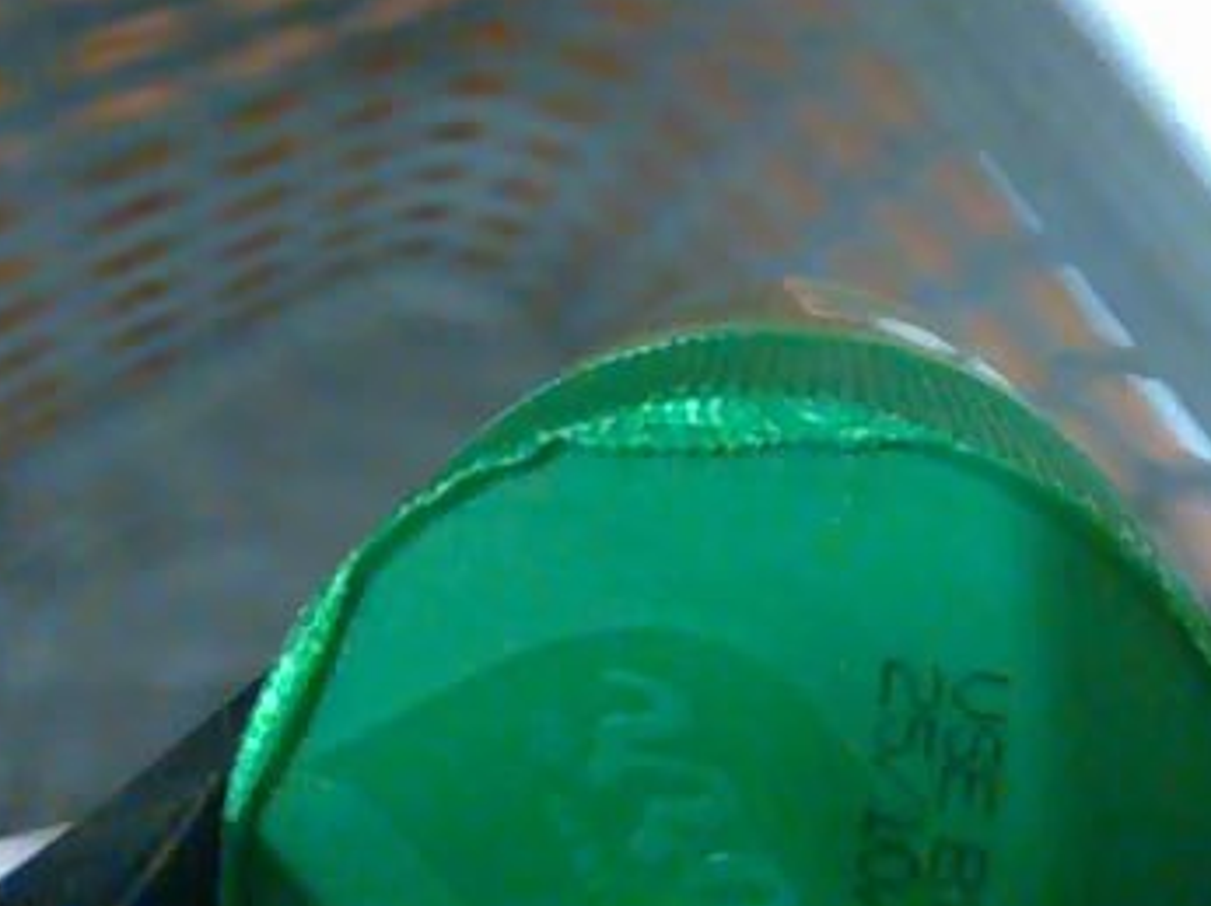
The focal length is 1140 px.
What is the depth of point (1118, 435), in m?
0.30
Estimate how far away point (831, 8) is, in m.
0.30
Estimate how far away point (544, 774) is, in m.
0.07
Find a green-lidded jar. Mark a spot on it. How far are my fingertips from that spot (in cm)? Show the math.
Where the fingertips would meet: at (719, 709), depth: about 9.5 cm
Green-lidded jar: at (764, 666), depth: about 6.5 cm
Ahead = object depth - fingertip depth = 6.5 - 9.5 = -3.0 cm
Right of the fingertips: about 0.3 cm
Down from the fingertips: about -1.3 cm
Straight-line distance = sqrt(ahead^2 + right^2 + down^2) = sqrt((-3.0)^2 + 0.3^2 + (-1.3)^2) = 3.3 cm
